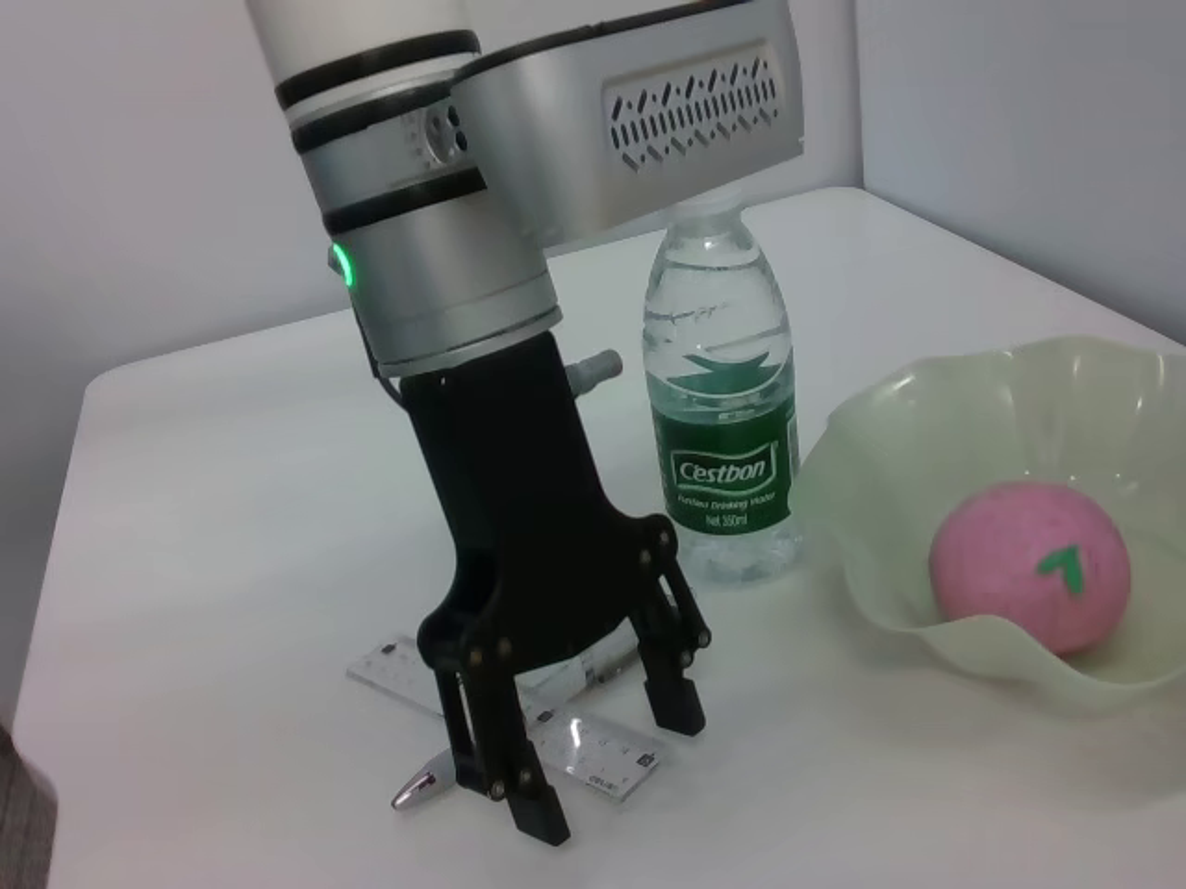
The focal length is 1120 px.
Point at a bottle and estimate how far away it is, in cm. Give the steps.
Location: (718, 356)
Endpoints: (650, 394), (794, 380)
Apparent size = √((794 - 650)² + (394 - 380)²) = 145 px
True size ≈ 5.7 cm
Distance from the camera = focal length × true size / apparent size = 1120 × 5.7 / 145 = 44.0 cm
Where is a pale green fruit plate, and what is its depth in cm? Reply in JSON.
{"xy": [1085, 415], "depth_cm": 49.2}
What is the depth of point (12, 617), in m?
0.854
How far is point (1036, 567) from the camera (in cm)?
38.5
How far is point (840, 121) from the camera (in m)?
0.874
